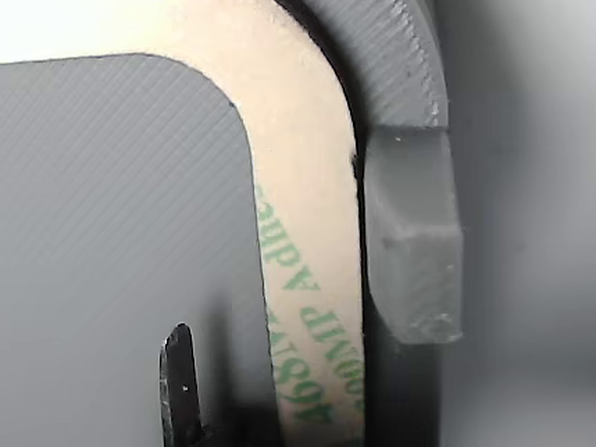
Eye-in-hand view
[request] I want to know how far pixel 584,24 is from the camera. Use mm. No need to be exact.
[reply] 137 millimeters
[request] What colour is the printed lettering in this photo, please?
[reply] Green
[request] How far are pixel 584,24 and pixel 531,303 from each other? Use mm. No need to be exact.
[reply] 53 millimeters
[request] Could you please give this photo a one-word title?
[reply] Adhesion
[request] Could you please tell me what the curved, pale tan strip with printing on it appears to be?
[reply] It appears to be a strip of adhesive with its paper backing still on.
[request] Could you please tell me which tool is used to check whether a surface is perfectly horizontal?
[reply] A spirit level
[request] Which is closer: pixel 531,303, the point at 393,25?
[reply] the point at 393,25
[request] closer to camera: pixel 574,96 or pixel 385,108?
[reply] pixel 385,108
